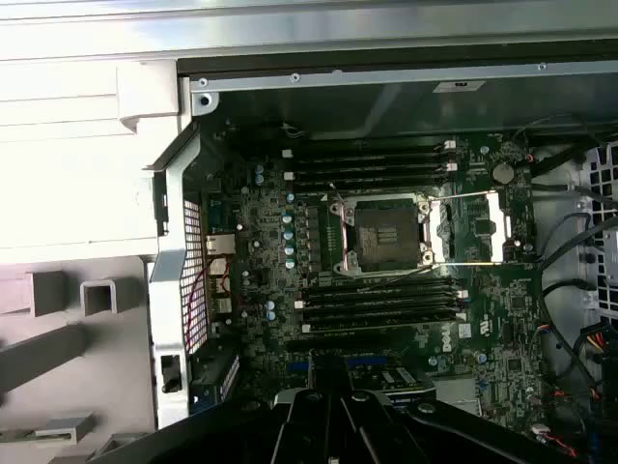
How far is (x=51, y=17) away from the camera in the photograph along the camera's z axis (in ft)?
0.639

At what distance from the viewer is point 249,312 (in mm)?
352

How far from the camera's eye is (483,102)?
0.922ft

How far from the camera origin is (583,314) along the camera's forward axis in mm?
376

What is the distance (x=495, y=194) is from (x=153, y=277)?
10.44 inches

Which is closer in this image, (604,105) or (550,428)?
(604,105)

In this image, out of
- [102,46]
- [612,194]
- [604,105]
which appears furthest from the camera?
[612,194]

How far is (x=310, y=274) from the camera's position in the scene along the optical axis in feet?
1.166

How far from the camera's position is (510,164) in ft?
1.188

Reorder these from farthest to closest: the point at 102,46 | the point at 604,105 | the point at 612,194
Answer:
the point at 612,194, the point at 604,105, the point at 102,46

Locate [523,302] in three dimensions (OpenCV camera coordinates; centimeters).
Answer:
(20.6, 6.0, 36.0)

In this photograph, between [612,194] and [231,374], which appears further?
[612,194]

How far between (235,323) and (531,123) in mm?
321

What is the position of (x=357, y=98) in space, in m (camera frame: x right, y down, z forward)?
(0.033, -0.092, 0.248)

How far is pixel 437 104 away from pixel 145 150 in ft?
0.676

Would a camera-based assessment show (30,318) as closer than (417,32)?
No

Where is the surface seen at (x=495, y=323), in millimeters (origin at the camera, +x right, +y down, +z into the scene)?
(179, 80, 360)

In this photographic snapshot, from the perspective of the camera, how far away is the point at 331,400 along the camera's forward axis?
0.364 ft

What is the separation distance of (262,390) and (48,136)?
31.8 cm

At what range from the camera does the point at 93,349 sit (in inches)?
14.29

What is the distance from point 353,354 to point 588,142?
307mm

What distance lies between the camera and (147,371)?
0.363 meters

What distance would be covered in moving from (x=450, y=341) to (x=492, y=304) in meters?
0.053
